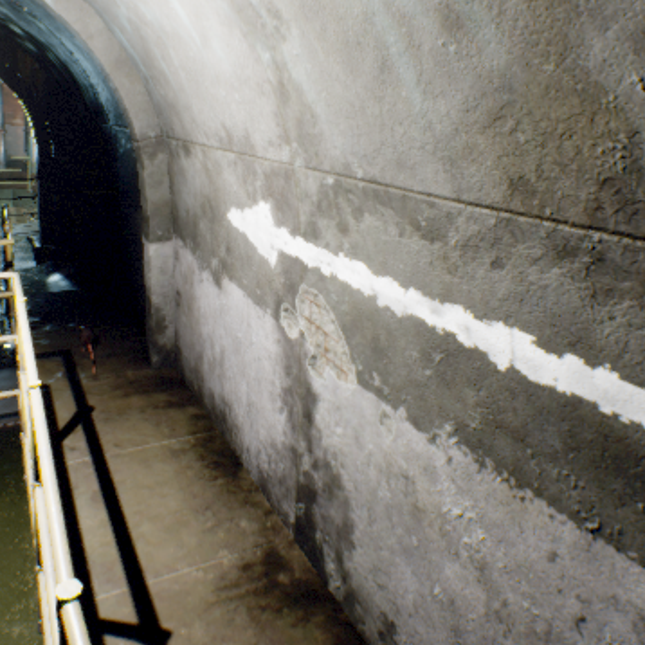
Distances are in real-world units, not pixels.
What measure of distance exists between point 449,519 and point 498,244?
1.13 meters

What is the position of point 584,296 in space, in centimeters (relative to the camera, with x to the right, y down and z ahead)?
(72, -9, 169)

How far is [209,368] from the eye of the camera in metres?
4.76

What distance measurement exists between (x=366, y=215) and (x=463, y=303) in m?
0.61

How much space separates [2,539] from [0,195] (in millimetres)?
19111

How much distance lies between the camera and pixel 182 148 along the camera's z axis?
174 inches

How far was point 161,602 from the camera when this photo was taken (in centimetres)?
319

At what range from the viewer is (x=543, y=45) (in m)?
1.40

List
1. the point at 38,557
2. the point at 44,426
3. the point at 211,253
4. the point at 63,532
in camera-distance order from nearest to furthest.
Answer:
the point at 63,532 < the point at 44,426 < the point at 38,557 < the point at 211,253

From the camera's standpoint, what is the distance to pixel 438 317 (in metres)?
2.23

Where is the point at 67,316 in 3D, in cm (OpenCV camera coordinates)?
(-306, -10, 669)

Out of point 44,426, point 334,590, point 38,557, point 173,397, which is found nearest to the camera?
point 44,426

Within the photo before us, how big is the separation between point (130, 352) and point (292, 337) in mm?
3154

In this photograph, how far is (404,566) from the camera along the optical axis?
275 centimetres

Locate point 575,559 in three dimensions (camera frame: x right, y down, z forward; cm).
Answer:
(75, 69, 198)

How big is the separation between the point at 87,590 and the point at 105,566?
0.56ft

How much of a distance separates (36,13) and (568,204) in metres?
6.50

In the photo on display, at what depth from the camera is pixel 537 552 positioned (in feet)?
6.87

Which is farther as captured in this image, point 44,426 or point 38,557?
point 38,557

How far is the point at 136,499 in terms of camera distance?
3880mm

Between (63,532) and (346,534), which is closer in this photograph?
(63,532)

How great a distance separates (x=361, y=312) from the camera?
2682 mm

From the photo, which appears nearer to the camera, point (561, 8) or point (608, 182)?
point (561, 8)
